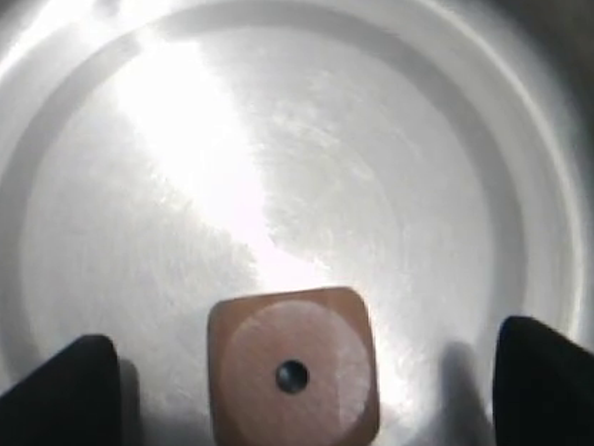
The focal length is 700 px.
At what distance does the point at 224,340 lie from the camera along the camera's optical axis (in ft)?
0.396

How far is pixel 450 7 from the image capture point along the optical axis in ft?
0.534

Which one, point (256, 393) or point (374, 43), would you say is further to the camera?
point (374, 43)

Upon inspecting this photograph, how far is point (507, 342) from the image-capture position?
114 mm

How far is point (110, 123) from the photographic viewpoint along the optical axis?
0.155m

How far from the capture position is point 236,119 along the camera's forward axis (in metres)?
0.158

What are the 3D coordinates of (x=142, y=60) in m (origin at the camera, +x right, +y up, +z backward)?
(-0.035, 0.037, -0.158)

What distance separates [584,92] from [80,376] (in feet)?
0.387

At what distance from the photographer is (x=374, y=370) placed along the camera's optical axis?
0.122 metres

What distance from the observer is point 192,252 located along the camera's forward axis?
15.2cm

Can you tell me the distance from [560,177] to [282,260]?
65mm

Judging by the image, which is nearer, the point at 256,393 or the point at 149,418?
the point at 256,393

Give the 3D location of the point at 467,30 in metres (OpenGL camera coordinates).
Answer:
(0.039, 0.044, -0.163)

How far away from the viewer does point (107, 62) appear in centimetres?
15.7

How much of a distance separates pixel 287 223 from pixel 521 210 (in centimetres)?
5.2

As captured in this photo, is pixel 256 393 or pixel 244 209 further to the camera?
pixel 244 209

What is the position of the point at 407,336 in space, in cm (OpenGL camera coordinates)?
(2.4, -2.4, -15.2)

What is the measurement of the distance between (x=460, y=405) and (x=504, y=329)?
0.040 metres

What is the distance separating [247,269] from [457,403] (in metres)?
0.052

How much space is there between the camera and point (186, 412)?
0.145 m

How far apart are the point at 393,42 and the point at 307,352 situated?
3.12 inches
